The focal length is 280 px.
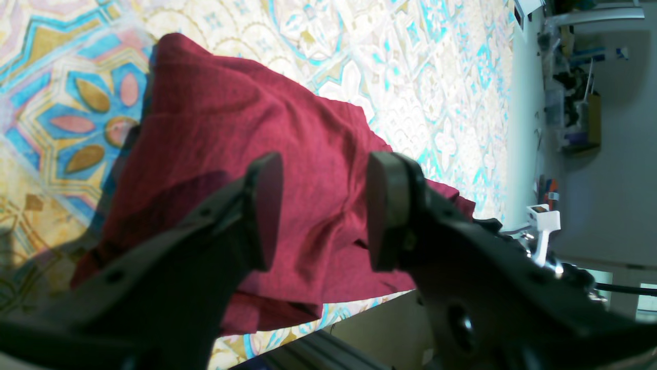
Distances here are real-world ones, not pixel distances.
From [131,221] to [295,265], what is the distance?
0.392 ft

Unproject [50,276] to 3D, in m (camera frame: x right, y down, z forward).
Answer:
(-0.137, 0.043, 0.133)

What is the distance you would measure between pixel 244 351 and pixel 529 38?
123.1cm

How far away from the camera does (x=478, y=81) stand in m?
0.575

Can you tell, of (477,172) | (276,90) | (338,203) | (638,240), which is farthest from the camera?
(638,240)

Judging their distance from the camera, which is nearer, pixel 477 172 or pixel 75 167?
pixel 75 167

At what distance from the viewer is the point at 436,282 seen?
0.080m

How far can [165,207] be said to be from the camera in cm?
13.8

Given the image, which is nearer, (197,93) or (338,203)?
(197,93)

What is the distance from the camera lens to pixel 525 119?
0.908 metres

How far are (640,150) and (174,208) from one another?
7.987 feet

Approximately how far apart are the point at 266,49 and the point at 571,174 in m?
2.252

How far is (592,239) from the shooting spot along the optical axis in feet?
5.752

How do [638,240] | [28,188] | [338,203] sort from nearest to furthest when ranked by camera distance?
[28,188]
[338,203]
[638,240]

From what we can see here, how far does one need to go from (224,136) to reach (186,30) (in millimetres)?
82

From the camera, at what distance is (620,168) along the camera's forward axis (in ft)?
5.501

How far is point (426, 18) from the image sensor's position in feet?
1.336

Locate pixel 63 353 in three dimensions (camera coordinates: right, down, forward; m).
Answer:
(-0.040, 0.024, 0.040)

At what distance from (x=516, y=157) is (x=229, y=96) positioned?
0.894 m

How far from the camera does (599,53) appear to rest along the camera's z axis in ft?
5.636

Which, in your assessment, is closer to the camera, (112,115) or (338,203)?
(112,115)

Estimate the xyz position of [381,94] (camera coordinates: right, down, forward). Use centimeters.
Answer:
(5.6, -10.8, 32.7)

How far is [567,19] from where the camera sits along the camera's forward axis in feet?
4.277
